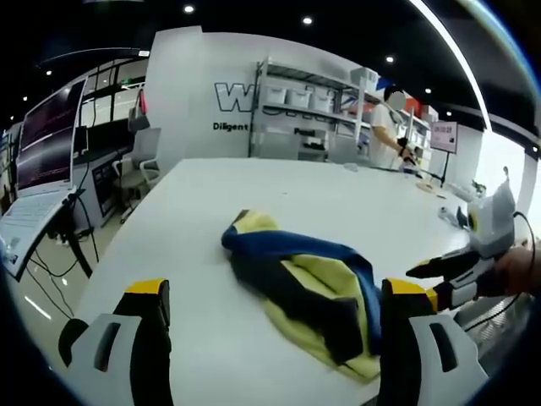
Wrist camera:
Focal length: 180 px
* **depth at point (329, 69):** 2497 mm
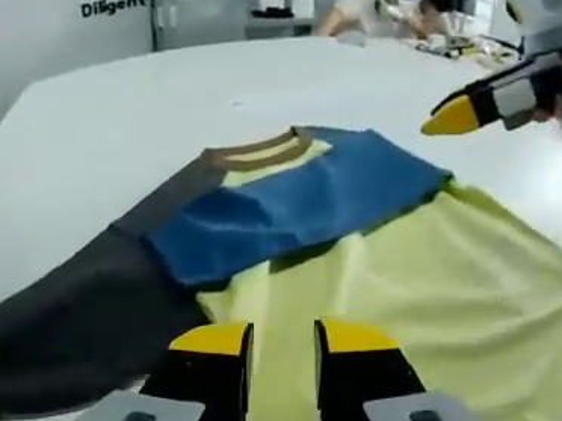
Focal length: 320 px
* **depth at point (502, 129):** 499 mm
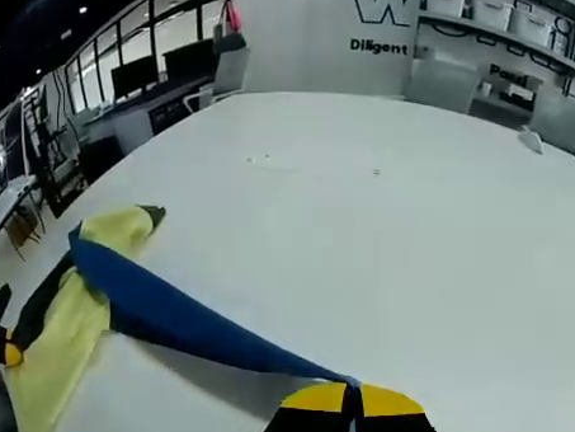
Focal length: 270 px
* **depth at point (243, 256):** 297 mm
